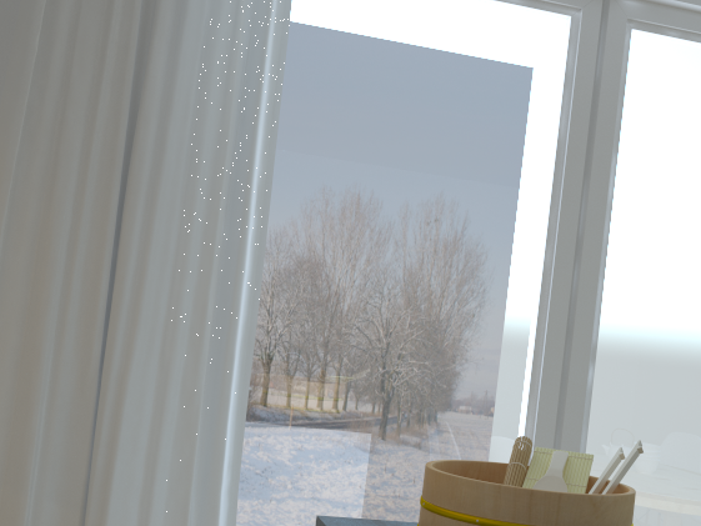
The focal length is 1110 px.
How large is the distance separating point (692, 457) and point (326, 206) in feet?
4.69

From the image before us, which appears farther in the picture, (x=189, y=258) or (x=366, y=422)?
(x=366, y=422)

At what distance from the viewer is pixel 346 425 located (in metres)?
3.27

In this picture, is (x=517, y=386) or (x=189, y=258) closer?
(x=189, y=258)

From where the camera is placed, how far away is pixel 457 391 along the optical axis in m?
3.34

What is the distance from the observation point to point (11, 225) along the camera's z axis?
2.97 m

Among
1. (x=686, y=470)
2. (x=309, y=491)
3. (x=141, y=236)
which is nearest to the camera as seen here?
(x=141, y=236)

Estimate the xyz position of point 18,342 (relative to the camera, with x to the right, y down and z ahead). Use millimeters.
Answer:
(-860, 208, 2952)

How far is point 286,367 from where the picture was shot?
3246mm

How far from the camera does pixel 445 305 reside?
3.34 meters

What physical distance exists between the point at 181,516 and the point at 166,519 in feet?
0.13

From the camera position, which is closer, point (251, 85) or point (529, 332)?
point (251, 85)

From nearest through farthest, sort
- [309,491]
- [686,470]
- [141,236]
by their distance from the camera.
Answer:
[141,236]
[309,491]
[686,470]

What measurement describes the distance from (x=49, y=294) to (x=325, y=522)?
4.01 feet

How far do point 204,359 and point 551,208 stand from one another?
3.85 ft

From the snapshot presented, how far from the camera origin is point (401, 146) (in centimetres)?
334

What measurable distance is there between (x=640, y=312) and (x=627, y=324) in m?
0.06

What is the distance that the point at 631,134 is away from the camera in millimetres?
3485

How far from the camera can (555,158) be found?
3415mm

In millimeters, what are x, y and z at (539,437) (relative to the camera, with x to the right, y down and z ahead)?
(578, 537, 3351)

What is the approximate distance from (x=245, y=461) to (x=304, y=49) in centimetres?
122

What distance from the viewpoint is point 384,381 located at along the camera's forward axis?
3299mm

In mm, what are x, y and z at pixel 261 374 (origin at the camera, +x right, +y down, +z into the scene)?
(-255, 322, 3232)
